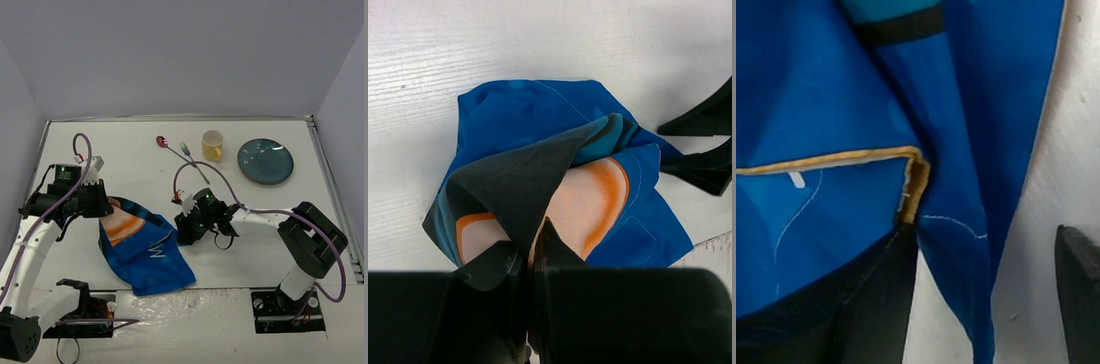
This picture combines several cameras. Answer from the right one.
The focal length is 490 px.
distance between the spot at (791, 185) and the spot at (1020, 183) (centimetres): 8
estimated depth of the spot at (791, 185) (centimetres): 17
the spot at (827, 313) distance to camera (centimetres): 8
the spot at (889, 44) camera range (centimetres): 13
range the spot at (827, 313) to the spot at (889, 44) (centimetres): 7
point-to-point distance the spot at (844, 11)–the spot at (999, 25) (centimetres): 4
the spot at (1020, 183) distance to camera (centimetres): 14
